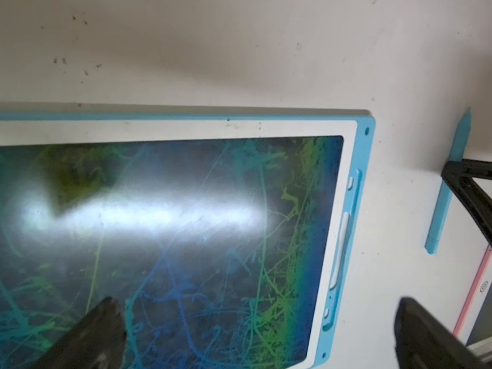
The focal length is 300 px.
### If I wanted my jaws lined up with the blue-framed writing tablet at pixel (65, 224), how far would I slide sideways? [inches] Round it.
3 in left

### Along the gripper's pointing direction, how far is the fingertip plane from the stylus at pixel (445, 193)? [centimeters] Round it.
14 cm

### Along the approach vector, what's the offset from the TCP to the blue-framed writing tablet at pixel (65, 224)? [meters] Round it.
0.04 m

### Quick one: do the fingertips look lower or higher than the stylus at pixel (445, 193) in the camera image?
lower

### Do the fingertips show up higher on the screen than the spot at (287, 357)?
yes

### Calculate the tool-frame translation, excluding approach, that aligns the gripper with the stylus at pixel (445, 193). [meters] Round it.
0.15 m right, 0.06 m down

